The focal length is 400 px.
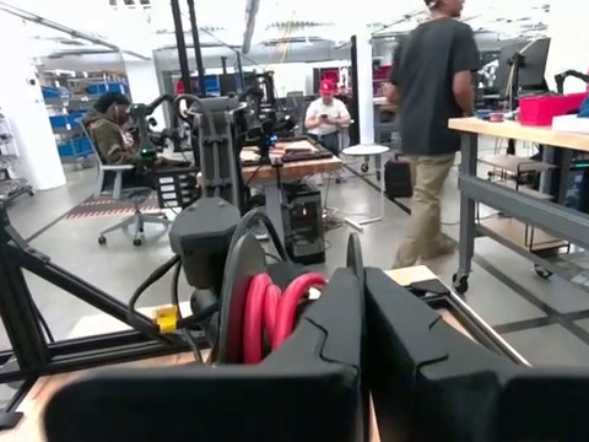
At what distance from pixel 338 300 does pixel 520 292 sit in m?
2.466

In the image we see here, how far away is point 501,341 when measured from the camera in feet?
1.998

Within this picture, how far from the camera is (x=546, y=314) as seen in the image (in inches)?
76.22

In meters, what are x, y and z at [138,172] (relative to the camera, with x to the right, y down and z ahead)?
(-1.215, -0.381, 3.178)

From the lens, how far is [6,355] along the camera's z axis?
718mm

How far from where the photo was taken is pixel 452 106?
2.084 metres

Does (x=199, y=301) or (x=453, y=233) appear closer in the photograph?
(x=199, y=301)

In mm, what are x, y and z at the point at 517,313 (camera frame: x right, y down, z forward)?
(1159, 481, 1976)

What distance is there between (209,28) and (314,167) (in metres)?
3.804

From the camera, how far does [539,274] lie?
2325 mm

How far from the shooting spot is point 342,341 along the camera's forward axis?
0.065 m

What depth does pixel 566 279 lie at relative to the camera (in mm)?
1441

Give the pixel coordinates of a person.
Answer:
(433, 100)

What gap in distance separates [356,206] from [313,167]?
182.0 centimetres

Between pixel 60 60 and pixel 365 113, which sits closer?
pixel 365 113

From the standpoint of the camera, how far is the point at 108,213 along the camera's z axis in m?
4.534

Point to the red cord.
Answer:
[271,312]

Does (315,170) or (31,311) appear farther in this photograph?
(315,170)

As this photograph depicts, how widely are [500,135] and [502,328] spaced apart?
37.17 inches
